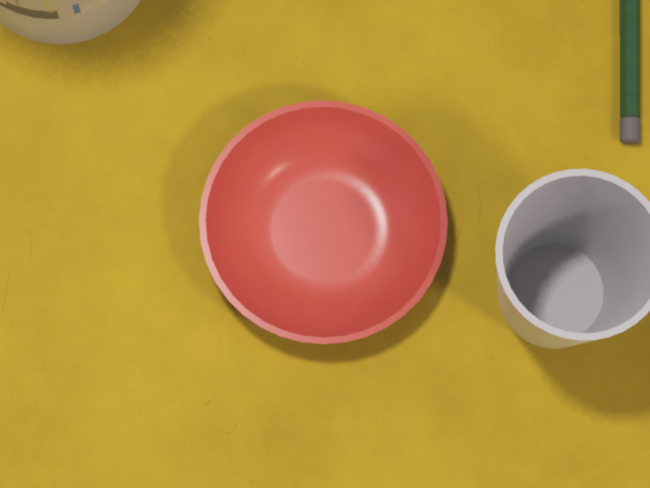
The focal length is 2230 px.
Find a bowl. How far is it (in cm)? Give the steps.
Location: (322, 222)
Edge pixels: (236, 135), (409, 308)
Size in the image = √((409 - 236)² + (308 - 135)²) = 245 px
Actual size ≈ 11.1 cm
Depth = focal length × actual size / size in the image = 2230 × 11.1 / 245 = 101.0 cm
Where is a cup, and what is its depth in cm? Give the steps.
Location: (574, 259)
Edge pixels: (572, 169), (572, 345)
Size in the image = 345 - 169 = 176 px
Actual size ≈ 7.4 cm
Depth = focal length × actual size / size in the image = 2230 × 7.4 / 176 = 93.8 cm
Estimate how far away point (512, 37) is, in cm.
104.9
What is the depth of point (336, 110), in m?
1.015
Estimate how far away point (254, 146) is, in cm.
101.7
